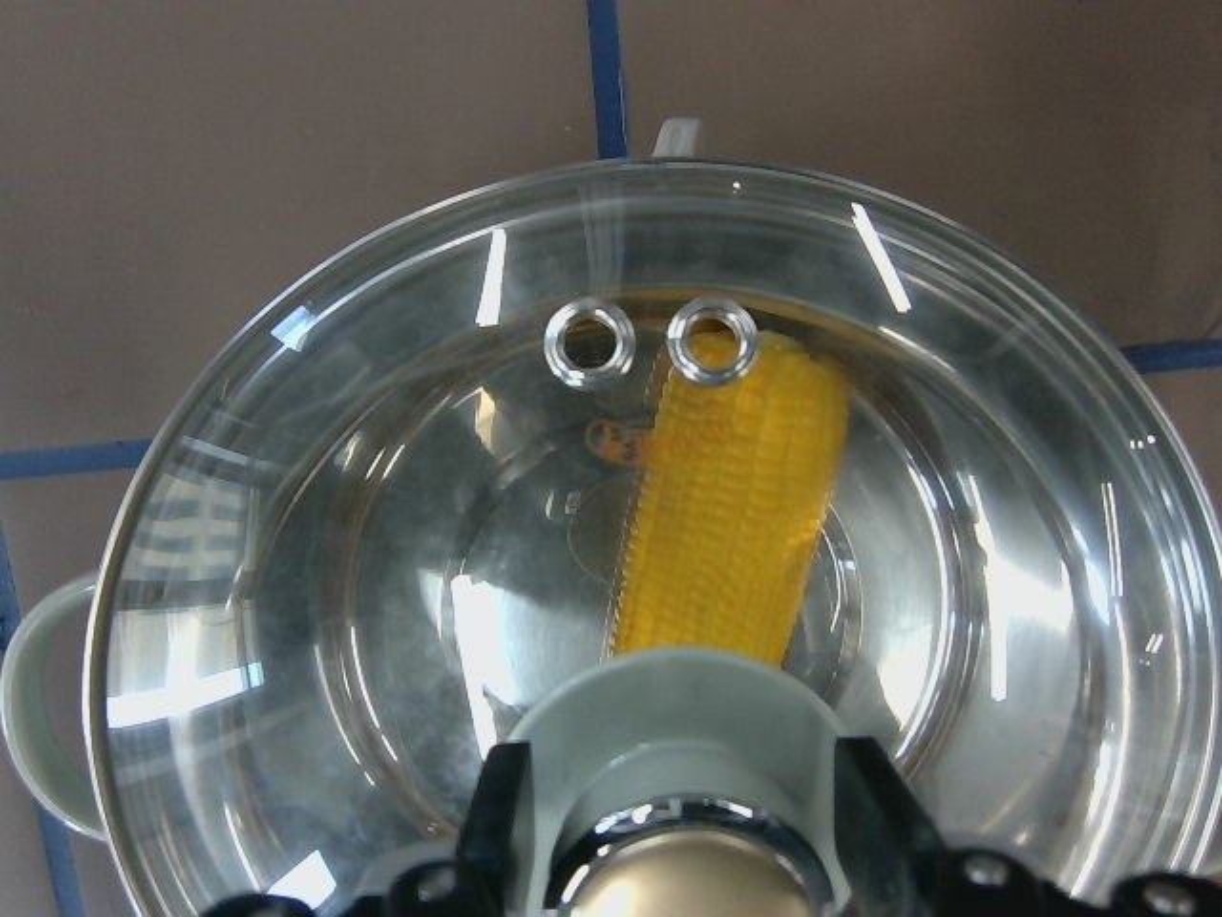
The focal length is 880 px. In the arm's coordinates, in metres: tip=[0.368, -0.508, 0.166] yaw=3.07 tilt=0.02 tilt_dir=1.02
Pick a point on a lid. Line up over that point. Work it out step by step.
Lid: at (367, 553)
Where the gripper would land: (682, 784)
Offset right in the picture ≈ -0.085 m
Offset up in the picture ≈ 0.022 m
Picture right, in the arm's axes = (cos(yaw), sin(yaw)) = (cos(3.07), sin(3.07)) = (-0.997, 0.072)
Picture up, in the arm's axes = (-sin(yaw), cos(yaw)) = (-0.072, -0.997)
Move = offset right · picture right + offset up · picture up = -0.085 · (-0.997, 0.072) + 0.022 · (-0.072, -0.997) = (0.083, -0.028) m
Goal = tip + move = (0.368, -0.508) + (0.083, -0.028) = (0.451, -0.536) m
Distance to move = √(0.083² + (-0.028)²) = 0.088 m
Lined up before moving (within 0.02 m)? 0.088 ≥ 0.02, so no
